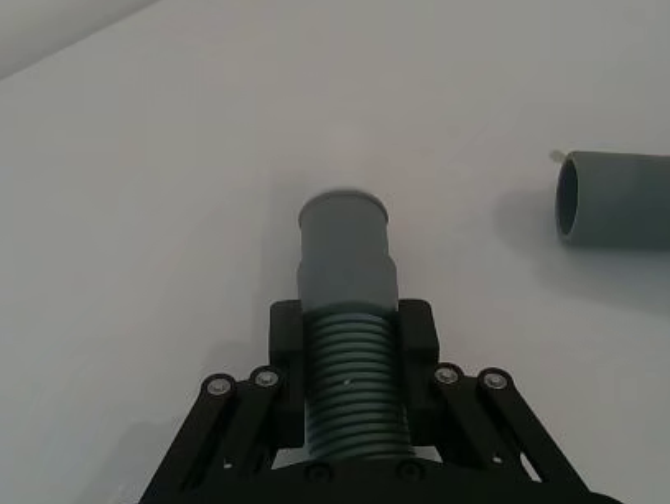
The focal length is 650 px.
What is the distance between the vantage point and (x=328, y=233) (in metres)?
0.170

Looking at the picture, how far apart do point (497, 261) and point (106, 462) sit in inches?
4.90

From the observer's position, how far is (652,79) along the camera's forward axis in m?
0.249

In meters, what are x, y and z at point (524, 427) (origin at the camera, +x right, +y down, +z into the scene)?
(0.038, 0.035, 0.130)

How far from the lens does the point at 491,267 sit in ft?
0.614

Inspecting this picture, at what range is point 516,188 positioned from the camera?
0.206 m

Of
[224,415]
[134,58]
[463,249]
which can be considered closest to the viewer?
[224,415]

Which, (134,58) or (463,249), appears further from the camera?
(134,58)

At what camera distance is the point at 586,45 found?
0.258 m

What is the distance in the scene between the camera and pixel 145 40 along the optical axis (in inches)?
10.80

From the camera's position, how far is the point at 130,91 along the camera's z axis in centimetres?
25.7

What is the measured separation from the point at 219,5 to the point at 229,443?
0.215 meters

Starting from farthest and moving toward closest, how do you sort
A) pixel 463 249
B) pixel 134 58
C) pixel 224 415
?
pixel 134 58 → pixel 463 249 → pixel 224 415

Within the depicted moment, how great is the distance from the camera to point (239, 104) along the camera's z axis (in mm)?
248

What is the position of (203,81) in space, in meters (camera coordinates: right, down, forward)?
(-0.052, -0.068, 0.257)

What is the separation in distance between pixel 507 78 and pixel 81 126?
0.163 metres

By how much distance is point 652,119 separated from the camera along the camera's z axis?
0.764 ft

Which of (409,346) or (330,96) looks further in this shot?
(330,96)

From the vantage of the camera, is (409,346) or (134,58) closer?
(409,346)

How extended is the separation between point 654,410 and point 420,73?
0.458 ft

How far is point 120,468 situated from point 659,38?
26.2 centimetres

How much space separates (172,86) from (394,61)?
0.088 meters

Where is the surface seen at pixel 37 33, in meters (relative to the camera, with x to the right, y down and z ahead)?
(-0.141, -0.104, 0.303)
